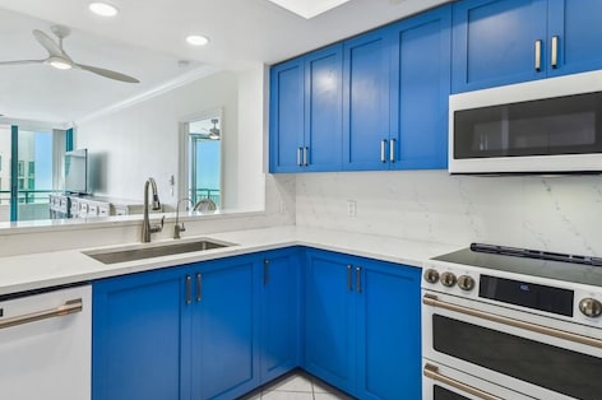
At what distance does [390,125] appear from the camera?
2.29 metres

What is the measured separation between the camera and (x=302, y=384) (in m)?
2.43

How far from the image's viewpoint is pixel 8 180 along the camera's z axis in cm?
668

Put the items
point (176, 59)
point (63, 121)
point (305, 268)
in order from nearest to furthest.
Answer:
point (305, 268)
point (176, 59)
point (63, 121)

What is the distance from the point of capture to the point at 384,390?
2.08 metres

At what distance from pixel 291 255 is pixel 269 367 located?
69cm

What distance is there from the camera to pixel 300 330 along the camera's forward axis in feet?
8.16

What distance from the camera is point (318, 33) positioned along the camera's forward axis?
236 cm

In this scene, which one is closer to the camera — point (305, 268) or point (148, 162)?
point (305, 268)

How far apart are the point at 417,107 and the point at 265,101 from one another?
1336mm

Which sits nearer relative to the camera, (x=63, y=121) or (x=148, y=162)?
(x=148, y=162)

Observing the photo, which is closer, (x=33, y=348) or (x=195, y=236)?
(x=33, y=348)

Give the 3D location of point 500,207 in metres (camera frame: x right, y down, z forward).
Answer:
(1.09, 0.03, 2.14)

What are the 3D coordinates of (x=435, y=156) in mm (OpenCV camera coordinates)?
(736, -251, 2102)

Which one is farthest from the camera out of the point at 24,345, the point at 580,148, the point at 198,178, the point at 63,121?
the point at 63,121

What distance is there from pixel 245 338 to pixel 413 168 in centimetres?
139

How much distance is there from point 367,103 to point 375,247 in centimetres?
93

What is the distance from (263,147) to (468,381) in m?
2.08

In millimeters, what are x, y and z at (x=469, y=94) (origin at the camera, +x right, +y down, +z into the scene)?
(814, -519, 1844)

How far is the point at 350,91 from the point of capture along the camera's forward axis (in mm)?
2485

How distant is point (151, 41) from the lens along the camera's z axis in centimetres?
240

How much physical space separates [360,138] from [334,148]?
218mm

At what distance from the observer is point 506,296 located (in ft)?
5.13
